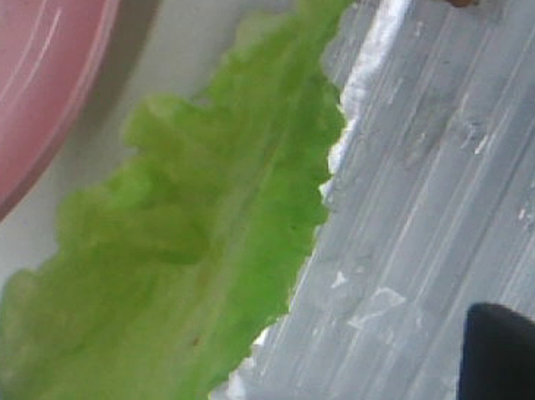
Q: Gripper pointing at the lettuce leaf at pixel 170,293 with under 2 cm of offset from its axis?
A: yes
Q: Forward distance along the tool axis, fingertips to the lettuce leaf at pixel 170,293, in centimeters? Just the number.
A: 0.8
